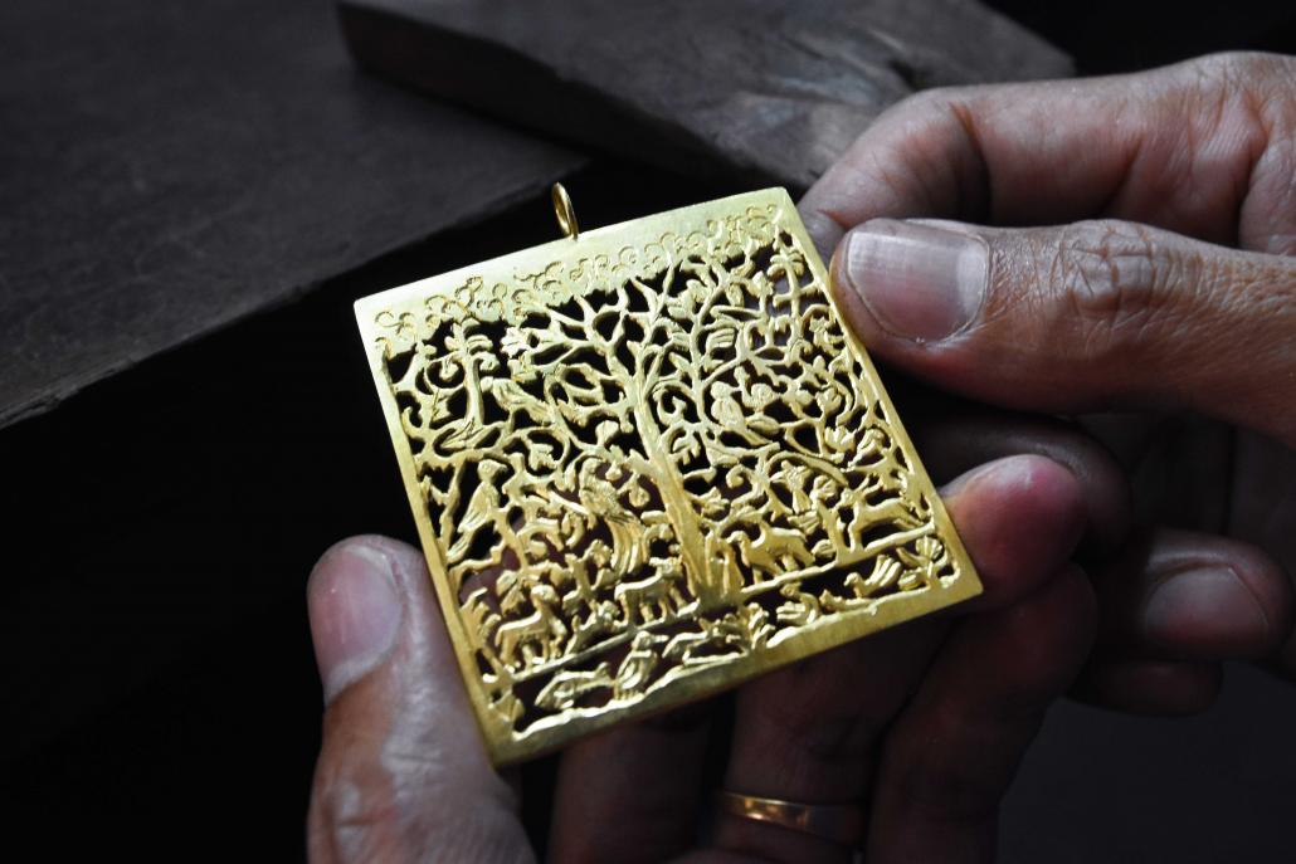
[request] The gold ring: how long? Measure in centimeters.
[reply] Around 2.0 centimeters, longest side.
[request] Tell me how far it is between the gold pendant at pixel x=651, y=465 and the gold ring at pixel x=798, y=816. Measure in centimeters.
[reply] That's roughly 5.5 centimeters.
